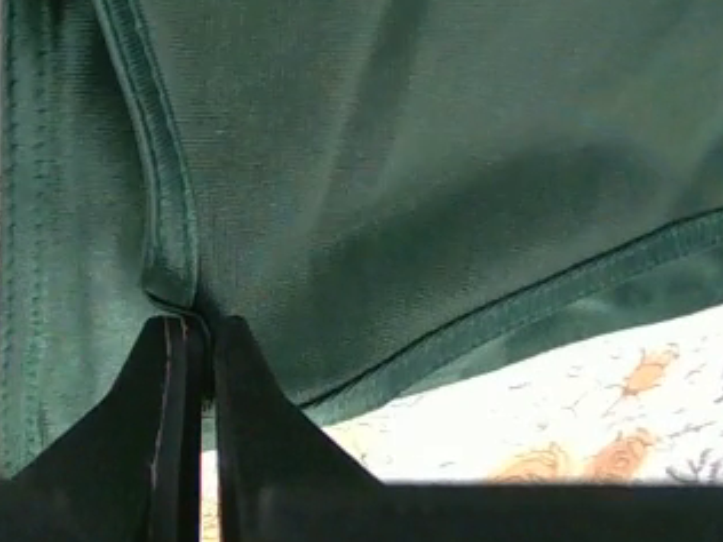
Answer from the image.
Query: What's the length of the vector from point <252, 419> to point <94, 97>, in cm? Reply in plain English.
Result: About 8 cm apart.
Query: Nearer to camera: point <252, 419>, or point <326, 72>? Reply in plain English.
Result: Point <252, 419> is closest.
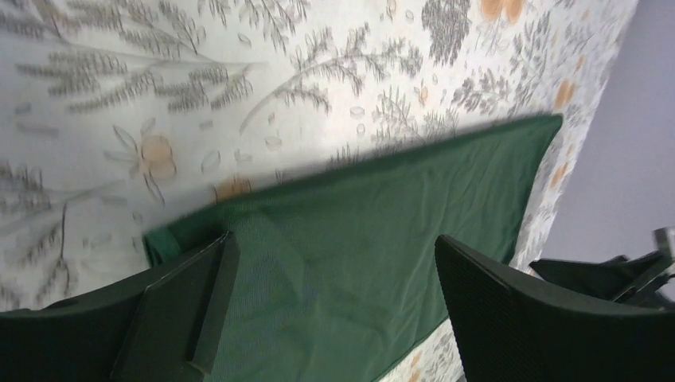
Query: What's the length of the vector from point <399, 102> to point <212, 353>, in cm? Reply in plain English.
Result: About 17 cm apart.
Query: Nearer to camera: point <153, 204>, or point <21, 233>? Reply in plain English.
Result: Point <21, 233> is closest.
